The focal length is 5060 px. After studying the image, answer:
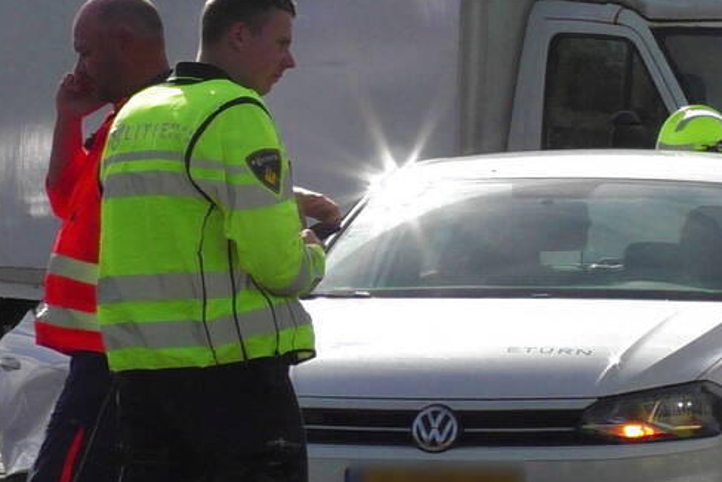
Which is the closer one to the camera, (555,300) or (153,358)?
(153,358)

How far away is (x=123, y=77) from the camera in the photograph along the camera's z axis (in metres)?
12.2

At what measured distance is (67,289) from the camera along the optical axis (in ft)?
39.7

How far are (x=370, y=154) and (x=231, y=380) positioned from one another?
1498cm

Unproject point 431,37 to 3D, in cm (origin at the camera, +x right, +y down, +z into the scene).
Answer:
(35, -101, 2518)

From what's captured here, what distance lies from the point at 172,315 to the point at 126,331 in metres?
0.16

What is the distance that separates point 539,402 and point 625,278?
2.10 metres

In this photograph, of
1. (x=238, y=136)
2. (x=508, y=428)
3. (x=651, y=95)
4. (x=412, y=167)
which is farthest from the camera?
(x=651, y=95)

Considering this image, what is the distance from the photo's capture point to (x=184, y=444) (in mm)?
10654

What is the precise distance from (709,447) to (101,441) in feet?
9.94

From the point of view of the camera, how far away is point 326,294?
1662 cm

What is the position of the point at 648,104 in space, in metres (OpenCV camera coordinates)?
(1.39, -0.66, 24.41)

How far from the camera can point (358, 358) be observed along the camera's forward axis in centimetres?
1489

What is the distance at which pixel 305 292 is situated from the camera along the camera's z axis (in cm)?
1055

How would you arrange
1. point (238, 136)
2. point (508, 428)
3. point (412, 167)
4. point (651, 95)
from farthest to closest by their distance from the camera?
point (651, 95) > point (412, 167) > point (508, 428) > point (238, 136)

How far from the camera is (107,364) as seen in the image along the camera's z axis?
11976 mm

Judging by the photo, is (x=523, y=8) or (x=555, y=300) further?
(x=523, y=8)

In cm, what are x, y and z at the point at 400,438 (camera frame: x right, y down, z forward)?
(11, 56, 1443)

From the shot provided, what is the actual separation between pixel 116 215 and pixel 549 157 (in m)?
7.48

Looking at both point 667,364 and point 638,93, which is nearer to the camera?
point 667,364

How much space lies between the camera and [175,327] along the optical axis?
34.4 feet

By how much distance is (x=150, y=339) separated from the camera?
1052cm

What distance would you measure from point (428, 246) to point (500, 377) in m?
2.49
